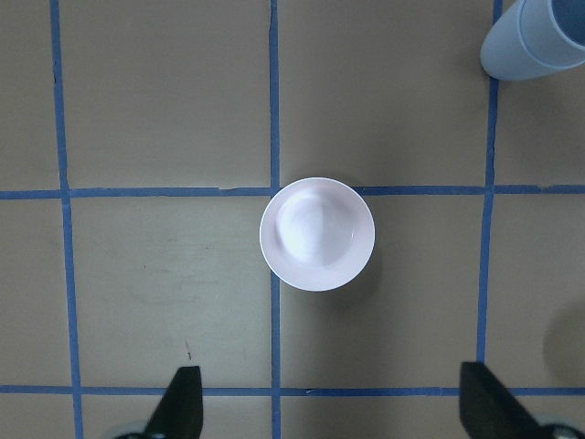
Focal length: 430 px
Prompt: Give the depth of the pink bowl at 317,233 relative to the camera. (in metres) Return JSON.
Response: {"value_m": 0.476}

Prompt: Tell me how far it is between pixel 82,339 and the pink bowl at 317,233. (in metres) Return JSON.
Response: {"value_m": 0.306}

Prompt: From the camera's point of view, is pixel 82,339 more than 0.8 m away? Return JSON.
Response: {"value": false}

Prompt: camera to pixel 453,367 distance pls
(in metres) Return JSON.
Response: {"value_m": 0.499}

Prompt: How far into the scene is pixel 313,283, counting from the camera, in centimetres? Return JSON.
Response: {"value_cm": 45.2}

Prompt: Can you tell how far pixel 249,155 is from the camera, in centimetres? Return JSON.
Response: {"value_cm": 47.3}

